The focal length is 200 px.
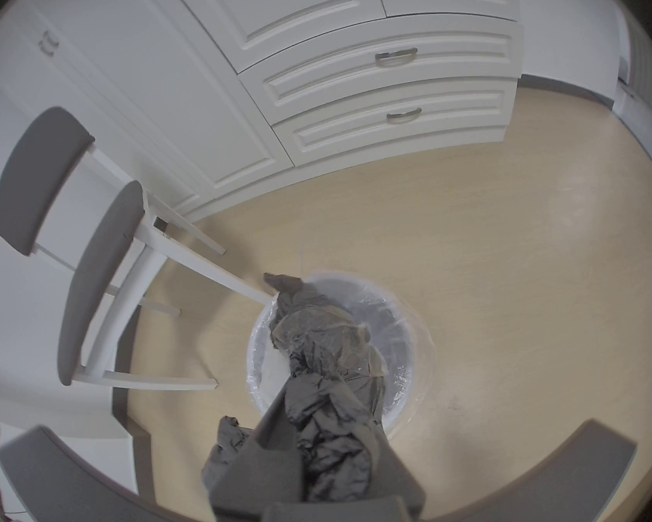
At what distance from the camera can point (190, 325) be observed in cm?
64.7

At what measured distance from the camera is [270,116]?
0.508 meters

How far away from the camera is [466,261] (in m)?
0.446

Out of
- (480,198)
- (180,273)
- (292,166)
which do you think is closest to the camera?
(480,198)

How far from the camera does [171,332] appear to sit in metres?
0.668

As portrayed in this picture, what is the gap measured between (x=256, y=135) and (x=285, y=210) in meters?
0.284

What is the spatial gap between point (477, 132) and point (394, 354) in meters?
0.790

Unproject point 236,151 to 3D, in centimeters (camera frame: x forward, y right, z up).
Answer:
(60.8, -30.6, 38.6)

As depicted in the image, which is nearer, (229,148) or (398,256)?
(398,256)

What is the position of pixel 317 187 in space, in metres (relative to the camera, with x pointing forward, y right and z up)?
(0.731, -0.028, 0.278)

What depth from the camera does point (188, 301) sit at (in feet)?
2.313

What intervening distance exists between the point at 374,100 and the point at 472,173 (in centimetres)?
37.9

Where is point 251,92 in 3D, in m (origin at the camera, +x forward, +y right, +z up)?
(0.435, -0.197, 0.468)

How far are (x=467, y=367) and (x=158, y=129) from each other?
3.605 feet

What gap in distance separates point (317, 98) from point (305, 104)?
1.53 inches

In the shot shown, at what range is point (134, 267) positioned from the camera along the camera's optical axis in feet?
0.754

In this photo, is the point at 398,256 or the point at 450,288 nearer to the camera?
the point at 450,288

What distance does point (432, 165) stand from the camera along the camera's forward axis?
1.978 ft

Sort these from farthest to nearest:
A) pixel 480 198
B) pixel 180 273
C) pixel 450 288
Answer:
1. pixel 180 273
2. pixel 480 198
3. pixel 450 288

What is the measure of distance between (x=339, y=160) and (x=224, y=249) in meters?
0.565

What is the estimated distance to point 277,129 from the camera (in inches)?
21.88

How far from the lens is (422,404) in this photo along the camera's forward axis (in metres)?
0.345
